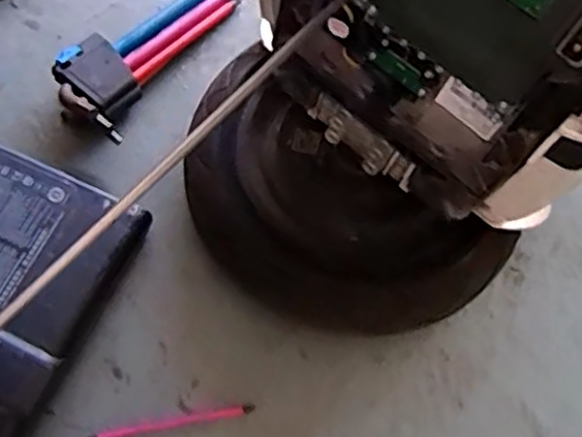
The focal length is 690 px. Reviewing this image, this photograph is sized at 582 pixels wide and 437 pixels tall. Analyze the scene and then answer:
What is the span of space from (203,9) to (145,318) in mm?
269

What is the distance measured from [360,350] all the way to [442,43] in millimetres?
238

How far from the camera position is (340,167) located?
48.7cm

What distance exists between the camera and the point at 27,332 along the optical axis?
448mm

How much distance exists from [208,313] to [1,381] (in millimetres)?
154

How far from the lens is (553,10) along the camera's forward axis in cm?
30.5

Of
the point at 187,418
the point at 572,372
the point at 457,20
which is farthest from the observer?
the point at 572,372

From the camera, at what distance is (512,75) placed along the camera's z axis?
346mm

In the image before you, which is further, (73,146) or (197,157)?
(73,146)

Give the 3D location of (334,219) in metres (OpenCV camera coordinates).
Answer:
(0.029, 0.001, 0.478)

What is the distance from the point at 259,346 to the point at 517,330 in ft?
0.632

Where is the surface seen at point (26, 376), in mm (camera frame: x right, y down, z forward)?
(-176, 106, 439)

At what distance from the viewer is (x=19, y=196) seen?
0.489m

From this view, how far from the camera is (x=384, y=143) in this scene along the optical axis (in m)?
0.442

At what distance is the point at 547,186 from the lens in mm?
383

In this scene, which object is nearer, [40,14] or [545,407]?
[545,407]

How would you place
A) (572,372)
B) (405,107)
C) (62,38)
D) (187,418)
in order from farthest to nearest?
1. (62,38)
2. (572,372)
3. (187,418)
4. (405,107)

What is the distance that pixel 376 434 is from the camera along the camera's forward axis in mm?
487

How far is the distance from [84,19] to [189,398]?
343mm

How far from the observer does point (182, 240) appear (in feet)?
1.720

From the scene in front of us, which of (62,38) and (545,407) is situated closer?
(545,407)

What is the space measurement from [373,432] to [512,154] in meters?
0.216

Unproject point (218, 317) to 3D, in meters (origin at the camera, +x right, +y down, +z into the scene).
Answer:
(-0.054, 0.074, 0.509)
